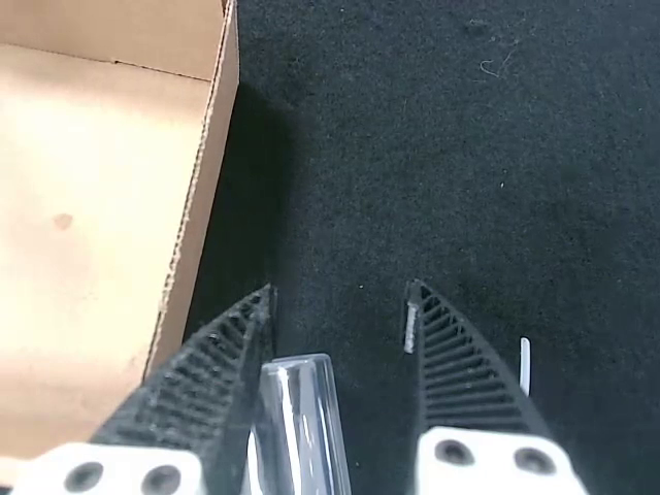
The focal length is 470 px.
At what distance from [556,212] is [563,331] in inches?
1.97

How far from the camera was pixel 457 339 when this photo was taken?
0.355 ft

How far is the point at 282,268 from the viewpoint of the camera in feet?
0.599

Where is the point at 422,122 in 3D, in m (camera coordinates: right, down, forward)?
(0.043, -0.053, 0.206)

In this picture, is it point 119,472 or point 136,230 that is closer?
point 119,472

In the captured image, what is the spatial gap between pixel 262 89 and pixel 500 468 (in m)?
0.173

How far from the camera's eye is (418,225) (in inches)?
7.60

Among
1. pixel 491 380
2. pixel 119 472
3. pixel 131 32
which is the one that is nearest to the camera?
pixel 119 472

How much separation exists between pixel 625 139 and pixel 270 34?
6.60 inches

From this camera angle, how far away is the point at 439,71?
214 mm

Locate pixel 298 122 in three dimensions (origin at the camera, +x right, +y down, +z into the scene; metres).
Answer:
(-0.011, -0.051, 0.200)

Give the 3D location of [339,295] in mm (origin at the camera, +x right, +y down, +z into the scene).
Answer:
(6, 21, 182)

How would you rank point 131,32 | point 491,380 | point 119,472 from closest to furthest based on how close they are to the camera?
1. point 119,472
2. point 491,380
3. point 131,32

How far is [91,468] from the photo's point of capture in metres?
0.074

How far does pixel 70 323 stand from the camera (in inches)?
6.63

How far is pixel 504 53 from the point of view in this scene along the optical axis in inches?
8.67

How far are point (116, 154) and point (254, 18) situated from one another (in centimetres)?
8.8

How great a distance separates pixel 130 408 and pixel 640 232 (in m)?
0.209

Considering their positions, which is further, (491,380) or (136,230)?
(136,230)

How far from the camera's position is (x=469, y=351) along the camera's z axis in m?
0.105

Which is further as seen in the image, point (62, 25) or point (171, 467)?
point (62, 25)

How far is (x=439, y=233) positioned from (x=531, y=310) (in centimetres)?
4.7

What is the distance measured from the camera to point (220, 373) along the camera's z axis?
3.90 inches
